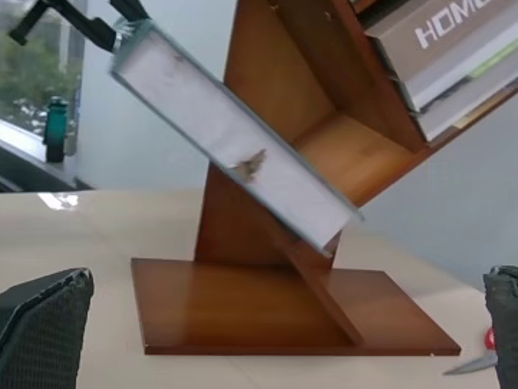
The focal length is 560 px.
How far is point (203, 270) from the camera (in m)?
0.53
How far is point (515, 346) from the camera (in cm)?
9.0
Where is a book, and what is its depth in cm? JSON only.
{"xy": [151, 65], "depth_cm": 32.5}
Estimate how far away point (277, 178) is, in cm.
36.8
